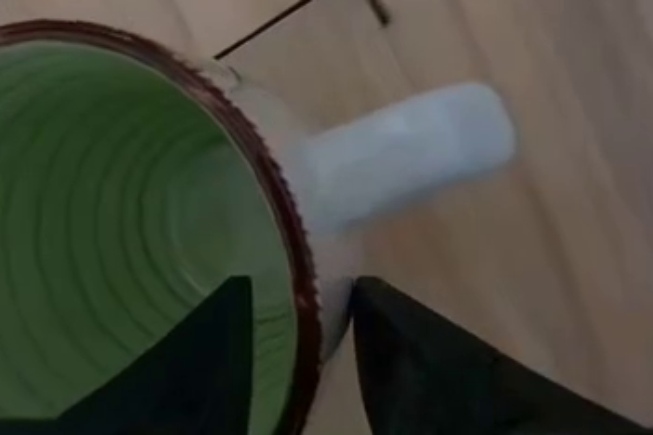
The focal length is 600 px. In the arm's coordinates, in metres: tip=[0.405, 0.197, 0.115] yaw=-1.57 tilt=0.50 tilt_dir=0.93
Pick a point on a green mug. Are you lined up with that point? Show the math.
Green mug: at (60, 237)
Going straight down, the gripper lands at: (420, 237)
Error right in the image ≈ -0.060 m
Error up in the image ≈ 0.011 m
Image right, in the arm's axes = (cos(yaw), sin(yaw)) = (cos(-1.57), sin(-1.57)) = (0.001, -1.000)
Image up, in the arm's axes = (-sin(yaw), cos(yaw)) = (1.000, 0.001)
Move = error right × image right + error up × image up = -0.060 × (0.001, -1.000) + 0.011 × (1.000, 0.001) = (0.011, 0.060) m
New position = tip + move = (0.405, 0.197) + (0.011, 0.060) = (0.416, 0.257) m
Length of the move = √(0.011² + 0.060²) = 0.061 m
Lined up (within 0.02 m)? 0.061 ≥ 0.02, so no
